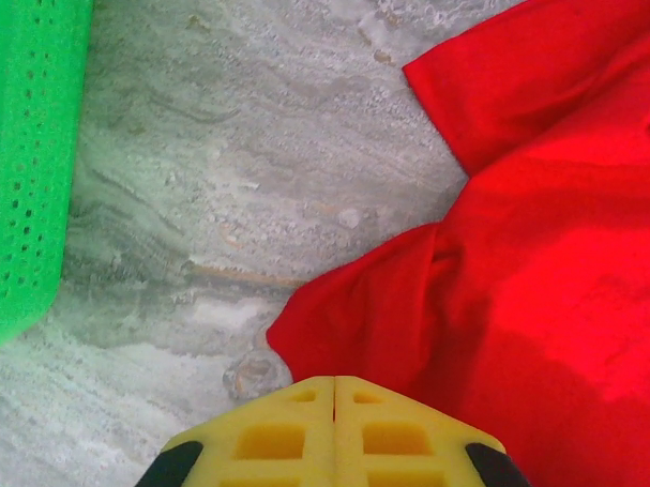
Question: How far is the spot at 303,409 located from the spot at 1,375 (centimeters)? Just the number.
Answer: 23.5

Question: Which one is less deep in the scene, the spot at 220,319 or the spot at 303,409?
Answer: spot at 303,409

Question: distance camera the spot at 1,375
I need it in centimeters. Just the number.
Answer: 22.8

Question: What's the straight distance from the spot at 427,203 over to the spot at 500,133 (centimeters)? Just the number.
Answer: 4.8

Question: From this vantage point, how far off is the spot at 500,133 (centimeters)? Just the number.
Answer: 20.1

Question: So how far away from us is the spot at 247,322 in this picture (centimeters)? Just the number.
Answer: 21.9

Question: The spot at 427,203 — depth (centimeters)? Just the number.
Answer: 21.2

